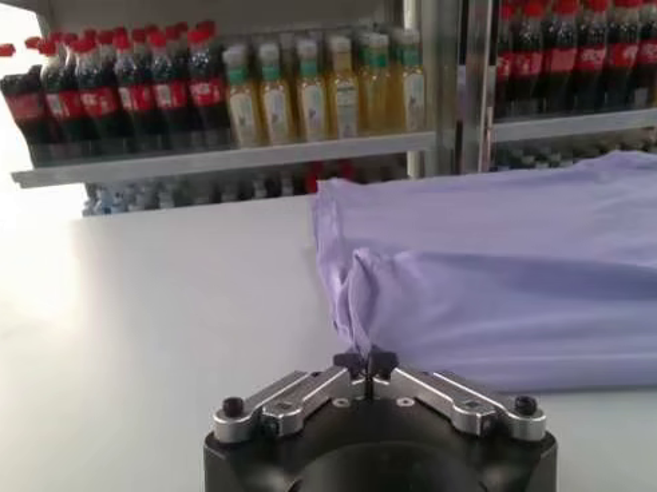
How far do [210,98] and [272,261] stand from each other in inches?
26.61

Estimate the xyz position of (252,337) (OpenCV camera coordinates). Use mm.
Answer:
(-45, 54, 263)

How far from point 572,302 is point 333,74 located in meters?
0.773

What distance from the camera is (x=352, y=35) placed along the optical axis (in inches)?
38.81

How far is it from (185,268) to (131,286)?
4.0 cm

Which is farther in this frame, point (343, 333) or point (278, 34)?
point (278, 34)

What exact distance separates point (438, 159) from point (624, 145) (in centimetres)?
64.7

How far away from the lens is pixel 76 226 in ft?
1.418

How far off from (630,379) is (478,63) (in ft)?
2.390

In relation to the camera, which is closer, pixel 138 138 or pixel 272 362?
pixel 272 362

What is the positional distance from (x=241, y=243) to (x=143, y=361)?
5.59 inches

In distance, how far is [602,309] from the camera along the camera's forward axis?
0.260 metres

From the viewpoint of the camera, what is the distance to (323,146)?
94.3 cm

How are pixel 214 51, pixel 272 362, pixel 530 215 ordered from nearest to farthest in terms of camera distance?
1. pixel 272 362
2. pixel 530 215
3. pixel 214 51

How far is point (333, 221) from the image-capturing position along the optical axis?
382 millimetres

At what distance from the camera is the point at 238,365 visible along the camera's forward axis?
0.241m

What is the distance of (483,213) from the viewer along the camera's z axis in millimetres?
391

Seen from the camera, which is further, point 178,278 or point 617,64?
point 617,64

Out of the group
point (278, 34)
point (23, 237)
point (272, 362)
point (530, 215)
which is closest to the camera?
point (272, 362)

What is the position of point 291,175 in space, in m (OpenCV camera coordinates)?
(-0.100, -0.187, 1.187)

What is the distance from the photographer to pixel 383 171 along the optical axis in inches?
47.02

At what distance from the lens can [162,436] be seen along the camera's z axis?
0.667 feet

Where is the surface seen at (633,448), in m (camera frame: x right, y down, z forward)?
(0.126, 0.084, 0.177)
